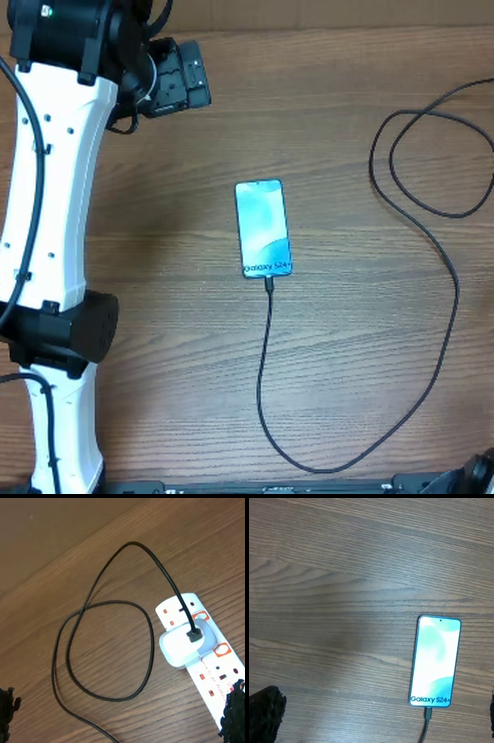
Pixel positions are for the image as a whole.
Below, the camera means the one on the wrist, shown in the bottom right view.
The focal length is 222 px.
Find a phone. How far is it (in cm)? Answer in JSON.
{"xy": [436, 661], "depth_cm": 37.9}
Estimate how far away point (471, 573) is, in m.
0.380
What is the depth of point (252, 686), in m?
0.349
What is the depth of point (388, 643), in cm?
37.2
